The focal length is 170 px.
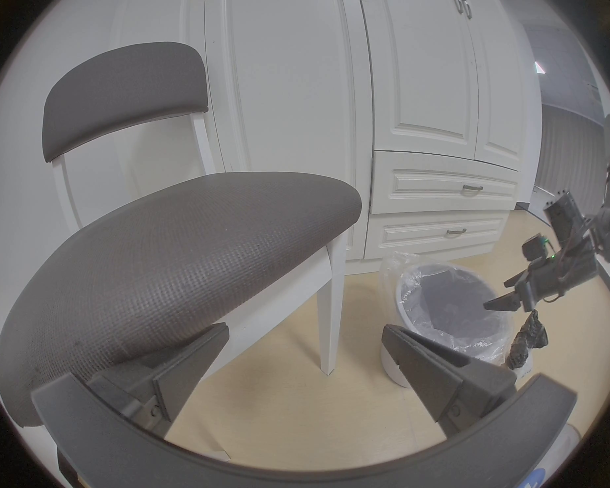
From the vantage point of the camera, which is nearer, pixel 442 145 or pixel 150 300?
pixel 150 300

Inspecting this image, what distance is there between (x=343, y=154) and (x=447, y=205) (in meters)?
0.405

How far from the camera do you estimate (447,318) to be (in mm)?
289

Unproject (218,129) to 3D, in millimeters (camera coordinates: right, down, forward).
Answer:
(-219, -291, 355)

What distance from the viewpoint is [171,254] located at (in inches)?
2.50

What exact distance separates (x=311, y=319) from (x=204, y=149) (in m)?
0.551

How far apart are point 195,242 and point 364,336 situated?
505mm

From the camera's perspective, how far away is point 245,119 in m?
0.348

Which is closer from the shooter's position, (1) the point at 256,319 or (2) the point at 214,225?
(2) the point at 214,225

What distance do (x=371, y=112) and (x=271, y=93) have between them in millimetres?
250

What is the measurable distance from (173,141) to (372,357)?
2.601 ft

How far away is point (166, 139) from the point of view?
1.120 feet

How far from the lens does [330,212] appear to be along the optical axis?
10.1 cm

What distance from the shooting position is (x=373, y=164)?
0.416 meters

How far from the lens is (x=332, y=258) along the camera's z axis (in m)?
0.162

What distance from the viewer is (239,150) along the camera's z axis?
0.390 meters

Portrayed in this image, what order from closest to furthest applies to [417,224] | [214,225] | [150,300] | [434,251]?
[150,300] < [214,225] < [417,224] < [434,251]

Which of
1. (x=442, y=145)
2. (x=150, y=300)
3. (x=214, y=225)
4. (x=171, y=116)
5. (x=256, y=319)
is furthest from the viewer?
(x=442, y=145)

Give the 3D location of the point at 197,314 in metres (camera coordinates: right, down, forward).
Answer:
(-0.041, 0.027, 0.056)

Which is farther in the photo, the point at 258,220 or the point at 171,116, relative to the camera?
the point at 171,116

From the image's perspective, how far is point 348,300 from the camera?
1.811ft

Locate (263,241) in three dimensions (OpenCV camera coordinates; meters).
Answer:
(-0.018, -0.001, 0.075)
